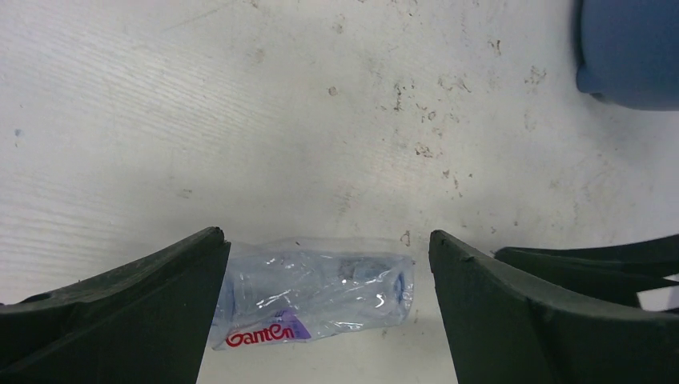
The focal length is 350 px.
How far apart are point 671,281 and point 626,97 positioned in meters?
0.256

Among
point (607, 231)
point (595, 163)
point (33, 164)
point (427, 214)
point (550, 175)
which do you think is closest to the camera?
point (33, 164)

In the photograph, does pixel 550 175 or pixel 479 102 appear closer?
pixel 479 102

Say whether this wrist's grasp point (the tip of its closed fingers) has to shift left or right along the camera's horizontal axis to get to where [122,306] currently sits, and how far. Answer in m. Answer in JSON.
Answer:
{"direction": "left", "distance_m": 0.044}

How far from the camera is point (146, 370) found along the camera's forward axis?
0.291 ft

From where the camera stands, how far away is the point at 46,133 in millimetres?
184

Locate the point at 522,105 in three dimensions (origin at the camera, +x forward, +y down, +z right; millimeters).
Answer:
(363, -96, 195)

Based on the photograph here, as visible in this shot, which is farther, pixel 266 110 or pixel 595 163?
pixel 595 163

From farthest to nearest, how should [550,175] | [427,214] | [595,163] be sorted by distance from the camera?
[595,163] → [550,175] → [427,214]

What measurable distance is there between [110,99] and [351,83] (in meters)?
0.159

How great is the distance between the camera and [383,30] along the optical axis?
0.273 m

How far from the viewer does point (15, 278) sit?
0.607ft

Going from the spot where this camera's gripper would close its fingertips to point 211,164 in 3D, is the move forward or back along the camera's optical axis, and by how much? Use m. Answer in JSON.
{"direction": "forward", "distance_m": 0.076}

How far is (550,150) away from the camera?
0.395m

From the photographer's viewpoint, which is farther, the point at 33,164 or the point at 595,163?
the point at 595,163

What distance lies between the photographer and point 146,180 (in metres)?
0.209

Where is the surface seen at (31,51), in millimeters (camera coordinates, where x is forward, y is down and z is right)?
(177, -75, -158)

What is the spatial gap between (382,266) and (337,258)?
0.047 meters

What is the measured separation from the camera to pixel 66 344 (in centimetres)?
6.3

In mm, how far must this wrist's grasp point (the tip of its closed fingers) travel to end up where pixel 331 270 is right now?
135

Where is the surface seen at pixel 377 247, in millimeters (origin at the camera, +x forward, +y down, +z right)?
(296, 44, 34)

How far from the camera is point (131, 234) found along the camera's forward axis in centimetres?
20.9

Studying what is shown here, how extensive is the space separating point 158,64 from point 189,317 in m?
0.160

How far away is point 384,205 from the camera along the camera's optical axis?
294mm

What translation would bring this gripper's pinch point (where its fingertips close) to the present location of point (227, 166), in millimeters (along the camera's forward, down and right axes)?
(81, -36, -68)

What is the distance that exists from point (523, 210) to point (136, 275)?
39.2cm
